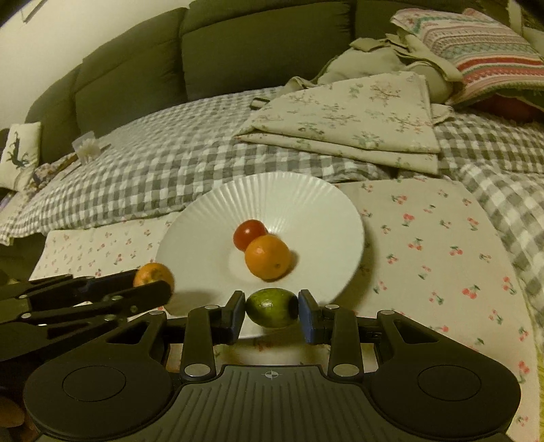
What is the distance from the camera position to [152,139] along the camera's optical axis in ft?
1.566

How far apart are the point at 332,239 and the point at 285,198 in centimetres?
8.5

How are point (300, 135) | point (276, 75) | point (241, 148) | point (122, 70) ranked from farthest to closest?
point (122, 70), point (276, 75), point (241, 148), point (300, 135)

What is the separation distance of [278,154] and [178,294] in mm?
227

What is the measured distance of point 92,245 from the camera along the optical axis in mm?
373

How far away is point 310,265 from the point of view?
0.237 meters

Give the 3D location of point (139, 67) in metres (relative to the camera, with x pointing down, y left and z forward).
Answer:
(-0.616, 0.492, 0.686)

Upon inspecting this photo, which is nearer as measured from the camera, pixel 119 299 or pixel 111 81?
pixel 119 299

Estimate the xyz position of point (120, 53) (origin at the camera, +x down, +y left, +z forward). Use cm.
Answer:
(-71.8, 60.5, 67.1)

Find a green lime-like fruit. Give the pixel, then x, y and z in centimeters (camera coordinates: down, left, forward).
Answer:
[271, 308], at (3.8, 0.1, 12.9)

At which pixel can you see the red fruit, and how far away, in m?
(249, 233), 0.256 m

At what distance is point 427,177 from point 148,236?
0.395m

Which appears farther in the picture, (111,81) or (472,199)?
(111,81)

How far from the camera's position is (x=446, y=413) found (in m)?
0.035

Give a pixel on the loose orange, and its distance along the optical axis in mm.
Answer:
(268, 257), 227 mm

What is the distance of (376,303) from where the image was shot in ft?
0.681

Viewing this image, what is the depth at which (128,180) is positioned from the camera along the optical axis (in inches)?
15.15

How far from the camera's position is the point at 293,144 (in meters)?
0.336

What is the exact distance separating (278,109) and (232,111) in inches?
7.14

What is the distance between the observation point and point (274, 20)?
0.561 meters
